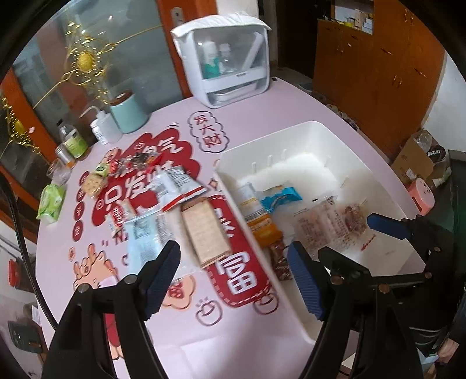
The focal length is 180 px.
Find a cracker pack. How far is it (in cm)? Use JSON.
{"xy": [206, 230], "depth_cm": 30.7}
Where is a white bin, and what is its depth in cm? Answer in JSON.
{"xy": [294, 131], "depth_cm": 32.4}
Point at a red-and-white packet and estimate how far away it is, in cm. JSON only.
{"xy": [180, 184], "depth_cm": 33.8}
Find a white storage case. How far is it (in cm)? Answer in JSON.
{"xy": [229, 58], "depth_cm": 41.6}
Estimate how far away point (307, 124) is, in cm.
32.3
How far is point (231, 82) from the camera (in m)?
0.45
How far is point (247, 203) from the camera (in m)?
0.31
